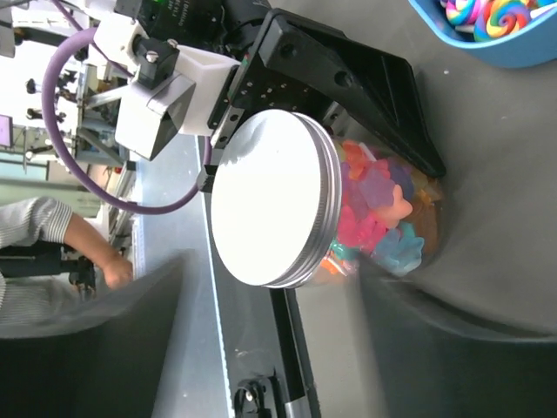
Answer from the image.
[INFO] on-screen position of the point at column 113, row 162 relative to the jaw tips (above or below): Above.
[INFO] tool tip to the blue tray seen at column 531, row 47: 144 millimetres.
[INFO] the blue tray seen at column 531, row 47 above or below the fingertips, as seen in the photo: Above.
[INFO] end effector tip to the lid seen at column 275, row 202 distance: 25 millimetres.
